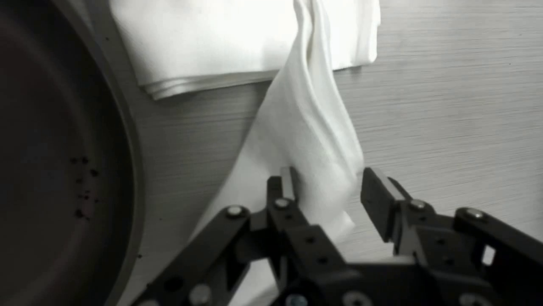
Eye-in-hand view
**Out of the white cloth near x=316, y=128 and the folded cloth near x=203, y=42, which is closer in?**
white cloth

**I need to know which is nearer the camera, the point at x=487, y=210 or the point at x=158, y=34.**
point at x=158, y=34

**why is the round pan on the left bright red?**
it isn't bright red, the pan looks dark, close to black.

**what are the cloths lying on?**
a grey, streaky-looking surface

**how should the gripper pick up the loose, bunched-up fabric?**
pinch a raised fold gently between the jaws and lift it slowly.

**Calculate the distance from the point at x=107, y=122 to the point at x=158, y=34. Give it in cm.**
6.5

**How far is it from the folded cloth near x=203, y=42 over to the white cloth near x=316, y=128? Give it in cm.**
10.6

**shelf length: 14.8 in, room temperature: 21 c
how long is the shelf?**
14.8 in

